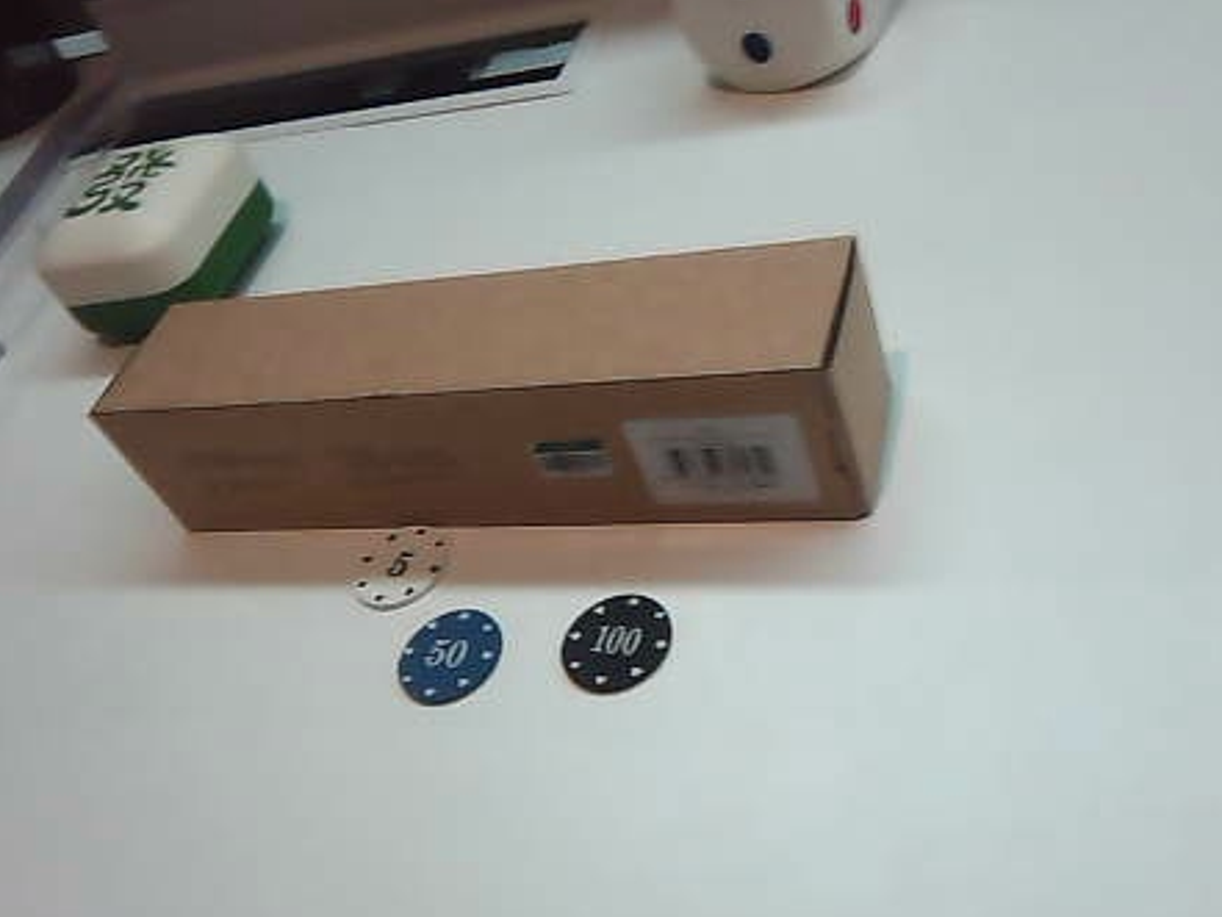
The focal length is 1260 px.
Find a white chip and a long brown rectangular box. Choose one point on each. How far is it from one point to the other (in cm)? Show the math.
White chip: pixel (400, 569), depth ~ 47.0 cm
Long brown rectangular box: pixel (505, 383), depth ~ 41.3 cm
Gap across the image ~ 7.7 cm
Depth gap = 47.0 - 41.3 = 5.7 cm
Total distance = sqrt(gap across the image**2 + depth gap**2) = sqrt(7.7**2 + 5.7**2) = 9.6 cm
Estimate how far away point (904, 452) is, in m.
0.431
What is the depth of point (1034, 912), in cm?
31.9
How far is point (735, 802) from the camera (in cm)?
36.5
